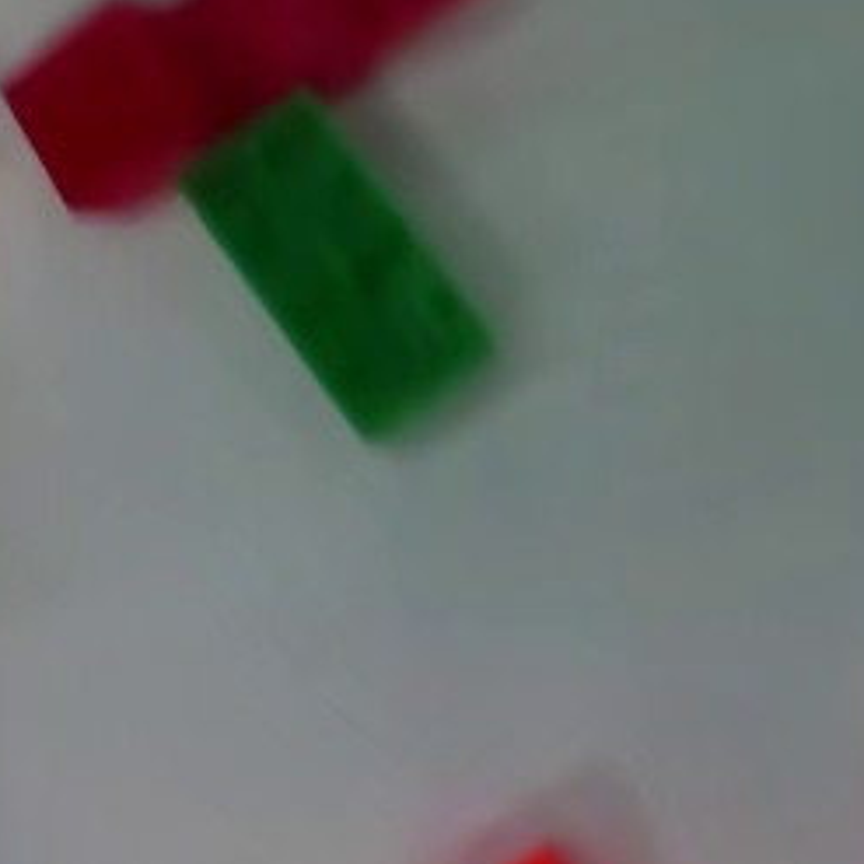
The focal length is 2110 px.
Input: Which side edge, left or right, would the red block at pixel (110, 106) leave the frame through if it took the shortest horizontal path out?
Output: Left
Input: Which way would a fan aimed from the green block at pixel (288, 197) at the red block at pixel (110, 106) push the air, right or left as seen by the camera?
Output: Left
